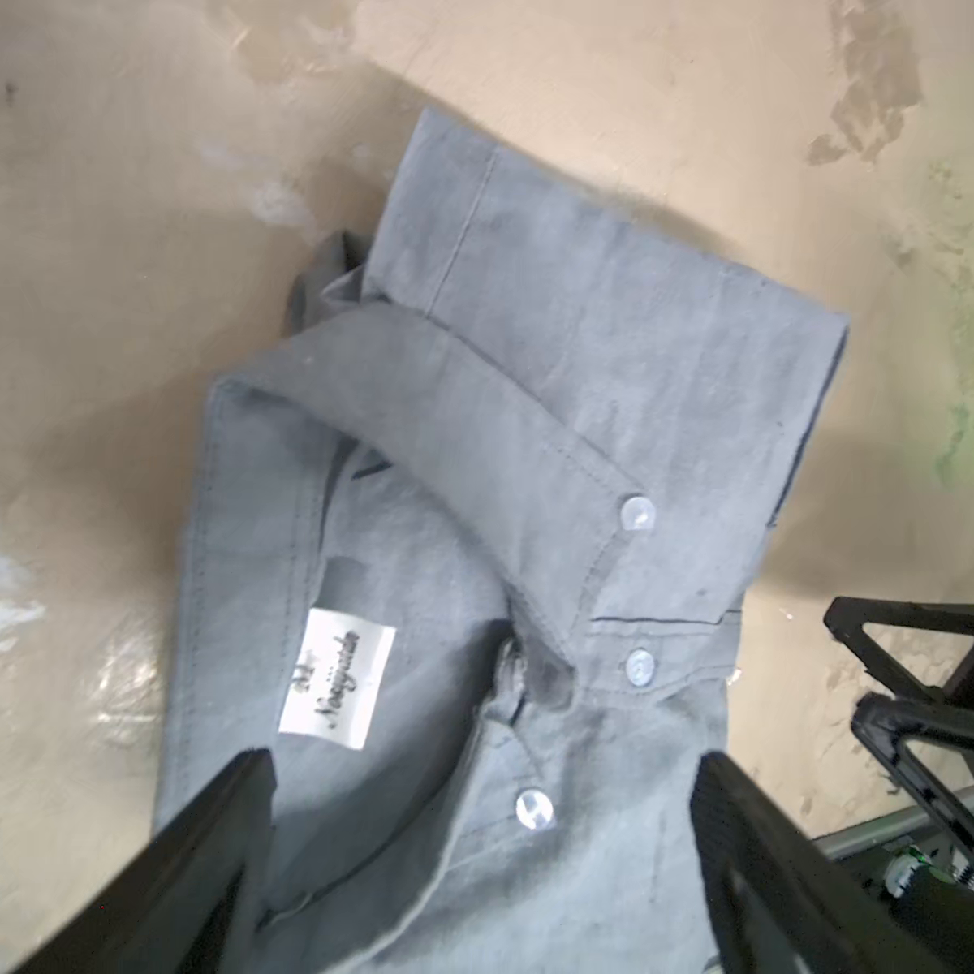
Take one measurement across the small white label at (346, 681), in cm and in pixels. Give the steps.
Real size ≈ 2.5 cm
Opposite edges: (294, 668), (378, 690)
Apparent size = √((378 − 294)² + (690 − 668)²) = 87 px
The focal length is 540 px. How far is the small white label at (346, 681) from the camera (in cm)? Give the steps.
Depth = focal length × real size / apparent size = 540 × 2.5 / 87 = 15.5 cm
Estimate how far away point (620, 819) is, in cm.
19.0
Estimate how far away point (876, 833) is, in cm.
40.2
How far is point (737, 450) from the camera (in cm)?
19.1
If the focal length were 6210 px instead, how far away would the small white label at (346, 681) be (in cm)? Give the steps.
Depth = focal length × real size / apparent size = 6210 × 2.5 / 87 = 178.4 cm
